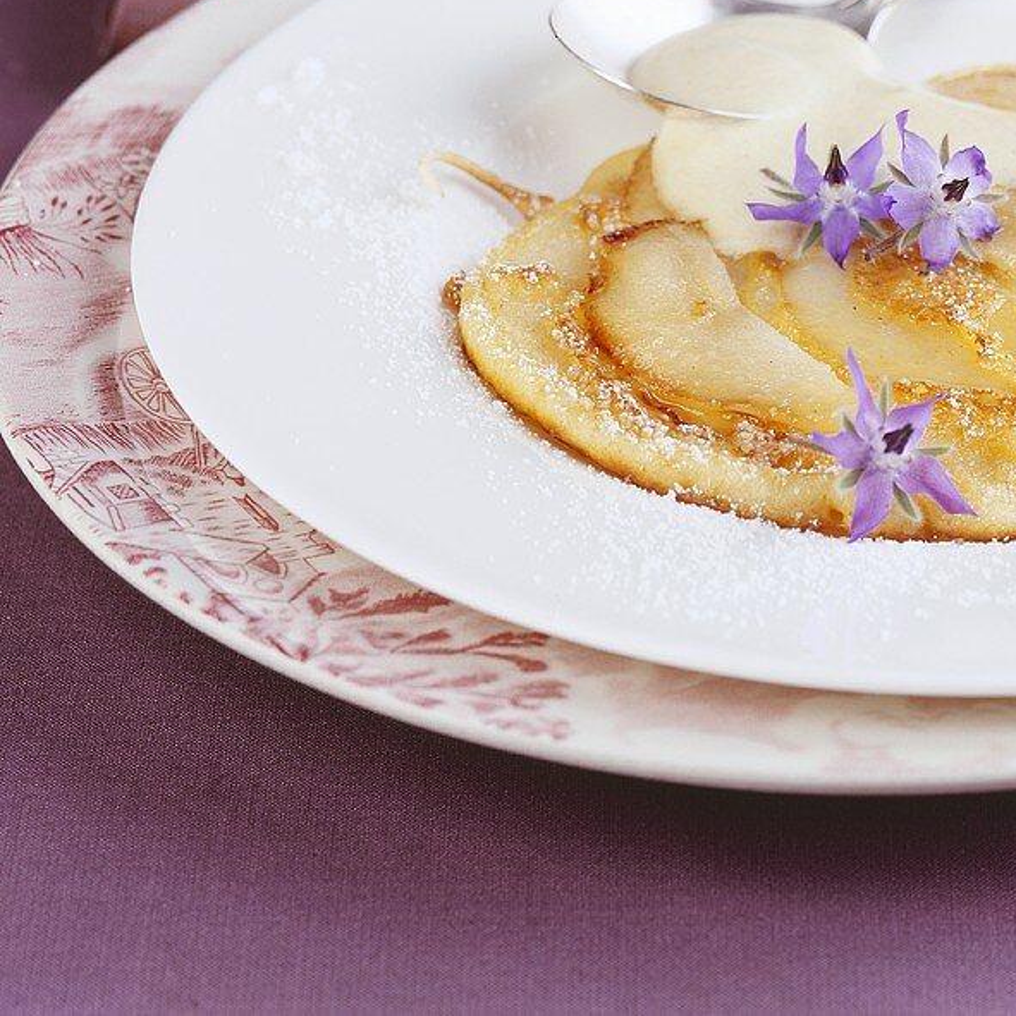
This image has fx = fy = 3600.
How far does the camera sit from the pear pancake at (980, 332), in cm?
About 52.5 centimeters.
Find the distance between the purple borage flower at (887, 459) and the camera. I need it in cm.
About 48.7 centimeters.
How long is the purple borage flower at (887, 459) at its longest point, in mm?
About 24 millimeters.
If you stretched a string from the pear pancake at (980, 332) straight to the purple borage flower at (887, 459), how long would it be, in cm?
About 4.4 centimeters.
